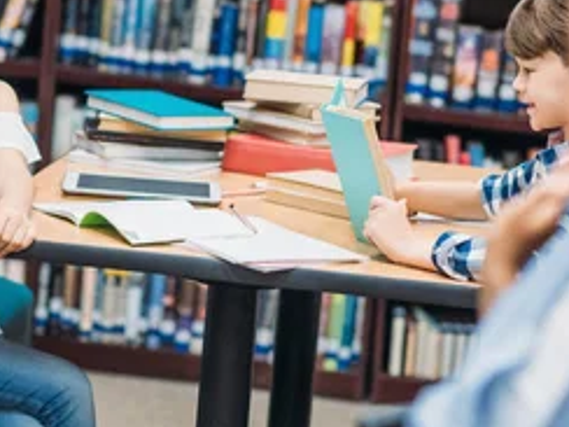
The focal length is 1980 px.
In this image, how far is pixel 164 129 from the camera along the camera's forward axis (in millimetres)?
3350

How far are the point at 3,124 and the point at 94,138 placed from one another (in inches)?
9.7

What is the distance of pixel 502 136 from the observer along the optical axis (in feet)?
16.8

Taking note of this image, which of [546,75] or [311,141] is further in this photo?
[311,141]

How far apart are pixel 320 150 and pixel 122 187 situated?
1.36ft

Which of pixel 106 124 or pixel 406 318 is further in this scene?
pixel 406 318

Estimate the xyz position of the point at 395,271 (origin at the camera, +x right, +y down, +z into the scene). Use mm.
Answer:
(156, 82, 2782)

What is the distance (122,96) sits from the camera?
342cm

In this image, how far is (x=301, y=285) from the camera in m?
2.74

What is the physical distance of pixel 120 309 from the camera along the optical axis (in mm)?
5045

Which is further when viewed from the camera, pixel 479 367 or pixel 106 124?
pixel 106 124

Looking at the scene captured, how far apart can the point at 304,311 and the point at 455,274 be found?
0.63 metres

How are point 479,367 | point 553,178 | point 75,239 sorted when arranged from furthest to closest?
point 75,239
point 553,178
point 479,367

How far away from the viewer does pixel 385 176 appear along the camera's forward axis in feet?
9.80

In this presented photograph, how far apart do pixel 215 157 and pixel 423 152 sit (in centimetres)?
163

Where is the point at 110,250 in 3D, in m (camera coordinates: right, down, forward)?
(-0.24, 0.05, 2.75)

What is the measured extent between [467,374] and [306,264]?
117cm

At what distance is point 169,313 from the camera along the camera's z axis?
16.5 feet

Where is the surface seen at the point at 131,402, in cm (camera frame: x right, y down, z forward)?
(-37, 46, 479)

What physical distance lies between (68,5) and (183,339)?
0.89 metres

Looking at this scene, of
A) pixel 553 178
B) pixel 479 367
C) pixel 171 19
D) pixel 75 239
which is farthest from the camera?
pixel 171 19

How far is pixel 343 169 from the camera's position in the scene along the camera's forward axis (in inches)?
118

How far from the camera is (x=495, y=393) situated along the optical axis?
1.56 metres
